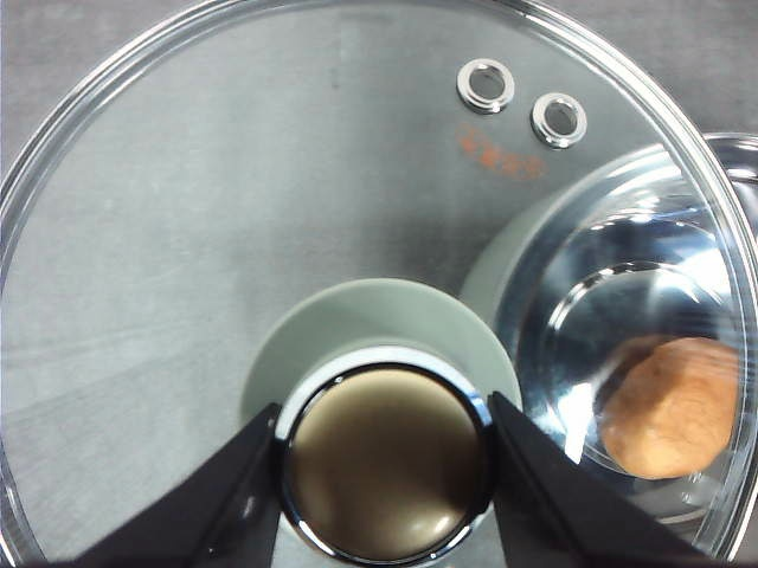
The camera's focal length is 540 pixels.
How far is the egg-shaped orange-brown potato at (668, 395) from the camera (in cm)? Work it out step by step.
Physical size ≈ 7.4 cm
Edges: (668, 342), (668, 477)
Apparent size = 477 - 342 = 135 px
Depth = focal length * physical size / apparent size = 540 * 7.4 / 135 = 29.6 cm
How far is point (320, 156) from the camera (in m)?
0.41
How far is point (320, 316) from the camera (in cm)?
12.0
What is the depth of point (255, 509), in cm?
9.3
